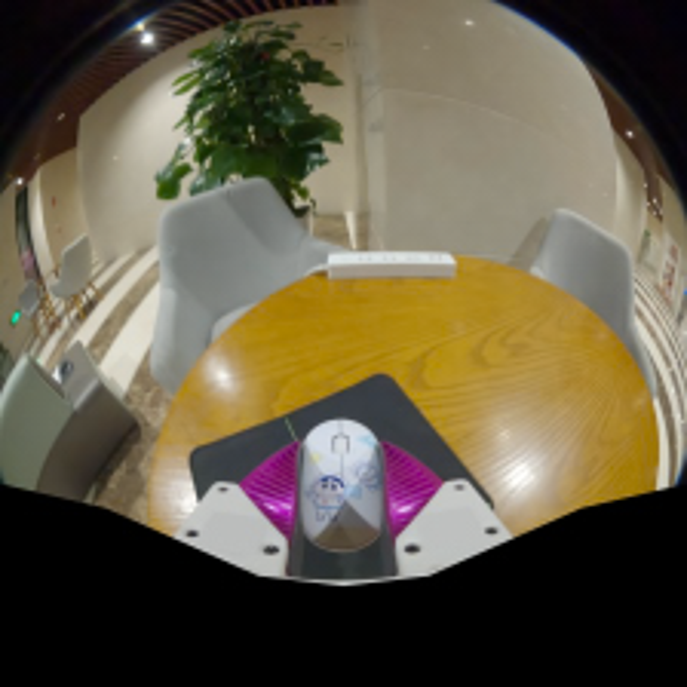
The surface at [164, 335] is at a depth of 0.59 m.
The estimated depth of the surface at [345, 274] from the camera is 0.47 m.
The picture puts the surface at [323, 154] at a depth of 0.99 m.
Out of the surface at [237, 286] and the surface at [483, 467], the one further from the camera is the surface at [237, 286].
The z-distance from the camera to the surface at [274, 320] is 0.39 m.
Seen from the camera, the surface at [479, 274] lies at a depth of 0.48 m.
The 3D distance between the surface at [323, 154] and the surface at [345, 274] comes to 0.89 m.
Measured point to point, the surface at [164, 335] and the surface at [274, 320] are 0.41 m apart.
